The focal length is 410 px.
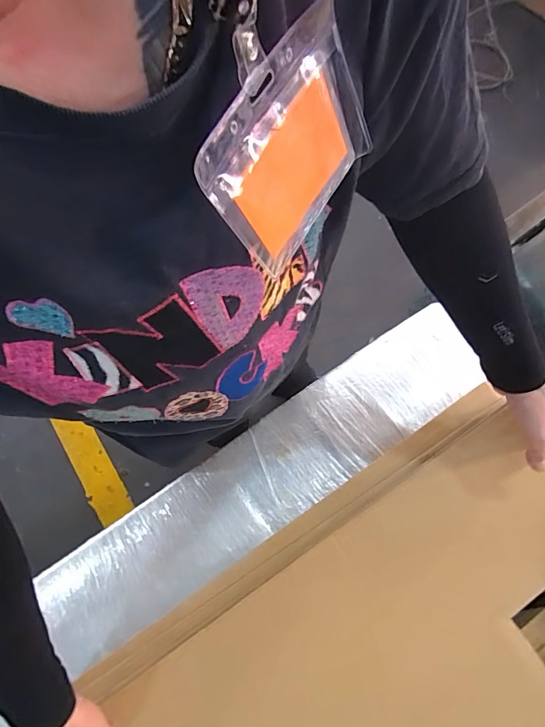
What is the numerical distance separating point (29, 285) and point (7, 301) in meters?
0.020

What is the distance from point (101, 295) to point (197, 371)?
8.9 cm

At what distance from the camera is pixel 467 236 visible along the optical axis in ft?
1.278

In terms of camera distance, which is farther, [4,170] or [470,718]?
[470,718]

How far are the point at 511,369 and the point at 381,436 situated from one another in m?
0.236

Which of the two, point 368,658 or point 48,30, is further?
point 368,658

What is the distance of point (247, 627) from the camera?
0.516m

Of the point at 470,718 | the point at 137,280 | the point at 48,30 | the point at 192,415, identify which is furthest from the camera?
the point at 470,718

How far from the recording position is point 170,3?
167 mm

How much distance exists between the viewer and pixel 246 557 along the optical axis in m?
0.556

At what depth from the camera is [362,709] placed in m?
0.501

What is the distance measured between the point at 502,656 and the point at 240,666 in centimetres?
32.4

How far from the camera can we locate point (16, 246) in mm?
179

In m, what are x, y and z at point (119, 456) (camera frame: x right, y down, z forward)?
(-0.482, 0.294, 1.301)

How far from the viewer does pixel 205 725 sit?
0.472 meters

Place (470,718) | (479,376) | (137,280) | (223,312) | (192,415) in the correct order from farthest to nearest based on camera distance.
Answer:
(479,376)
(470,718)
(192,415)
(223,312)
(137,280)

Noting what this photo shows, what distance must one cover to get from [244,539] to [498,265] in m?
0.468

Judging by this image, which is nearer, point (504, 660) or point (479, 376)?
point (504, 660)

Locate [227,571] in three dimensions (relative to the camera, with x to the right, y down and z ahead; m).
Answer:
(-0.061, 0.284, 0.552)

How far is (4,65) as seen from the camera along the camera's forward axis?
0.528ft

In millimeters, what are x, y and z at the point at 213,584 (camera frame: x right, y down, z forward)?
(-79, 298, 544)

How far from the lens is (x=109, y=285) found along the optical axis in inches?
8.02

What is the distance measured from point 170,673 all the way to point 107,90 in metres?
0.569
